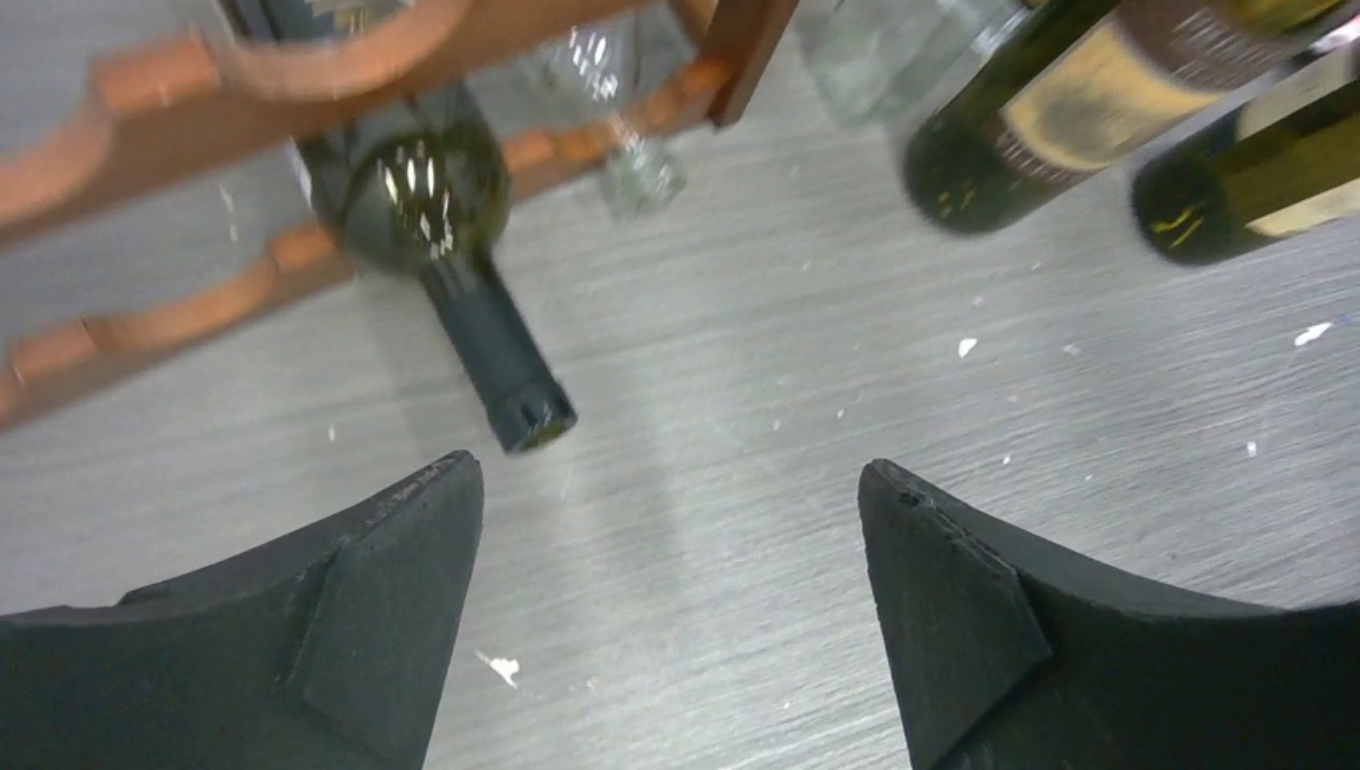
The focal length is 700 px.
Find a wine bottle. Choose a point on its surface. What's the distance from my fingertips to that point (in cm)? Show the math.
Where the fingertips would meet: pixel (668, 473), depth ≈ 14.9 cm
Wine bottle: pixel (1258, 180), depth ≈ 34.0 cm
Forward = object depth − fingertip depth = 34.0 − 14.9 = 19.1 cm
Right of the fingertips ≈ 29.0 cm
Down from the fingertips ≈ -12.2 cm
Straight-line distance = √(forward² + right² + down²) = √(19.1² + 29.0² + (-12.2)²) = 36.8 cm
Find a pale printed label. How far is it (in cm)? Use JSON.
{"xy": [1328, 72], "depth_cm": 30.6}
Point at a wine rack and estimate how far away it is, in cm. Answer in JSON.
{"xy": [196, 100], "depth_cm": 17.5}
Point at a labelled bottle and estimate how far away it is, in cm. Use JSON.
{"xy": [403, 175], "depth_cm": 24.7}
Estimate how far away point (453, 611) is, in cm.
13.3
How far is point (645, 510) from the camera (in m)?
0.329
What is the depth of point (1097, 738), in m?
0.066
